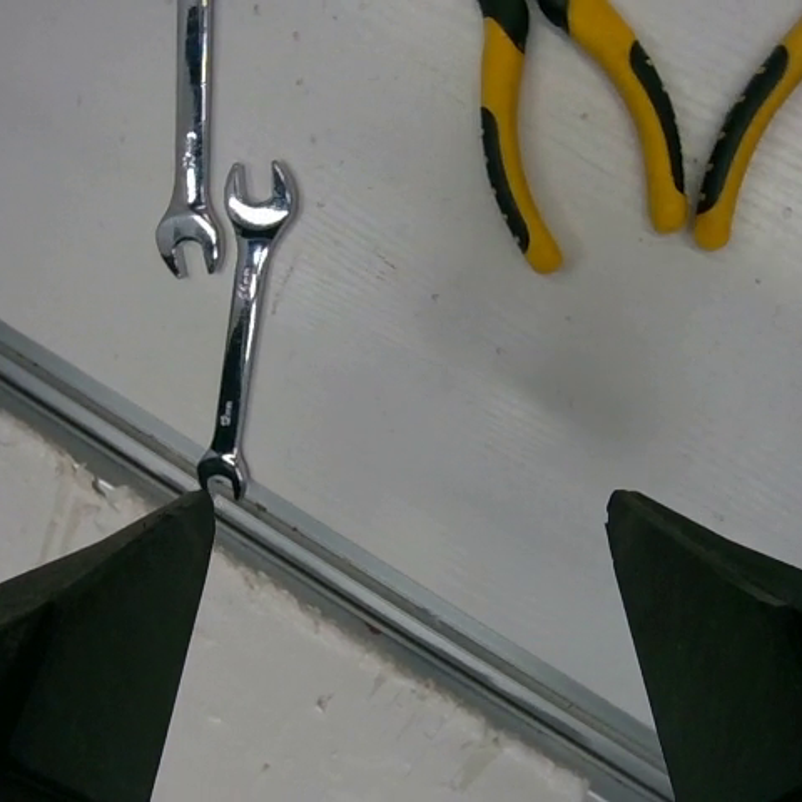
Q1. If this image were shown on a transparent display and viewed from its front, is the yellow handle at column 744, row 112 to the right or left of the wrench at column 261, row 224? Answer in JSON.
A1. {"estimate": "right"}

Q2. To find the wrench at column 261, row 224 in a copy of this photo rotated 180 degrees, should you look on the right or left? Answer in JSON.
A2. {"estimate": "right"}

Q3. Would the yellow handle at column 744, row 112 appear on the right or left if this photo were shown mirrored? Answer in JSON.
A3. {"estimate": "left"}

